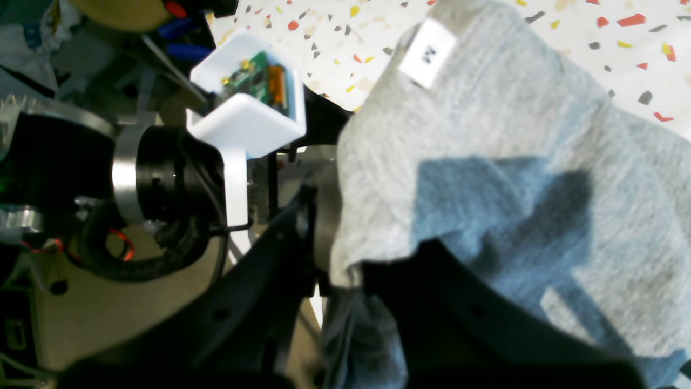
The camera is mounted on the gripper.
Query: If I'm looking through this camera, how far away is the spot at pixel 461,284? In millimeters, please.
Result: 63
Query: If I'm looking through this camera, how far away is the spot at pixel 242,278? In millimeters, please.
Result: 67
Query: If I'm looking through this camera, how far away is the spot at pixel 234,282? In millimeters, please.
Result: 66
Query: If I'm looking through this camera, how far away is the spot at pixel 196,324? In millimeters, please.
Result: 54
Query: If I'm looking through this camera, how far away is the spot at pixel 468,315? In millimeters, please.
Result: 55
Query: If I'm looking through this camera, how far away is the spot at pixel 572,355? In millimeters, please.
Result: 46
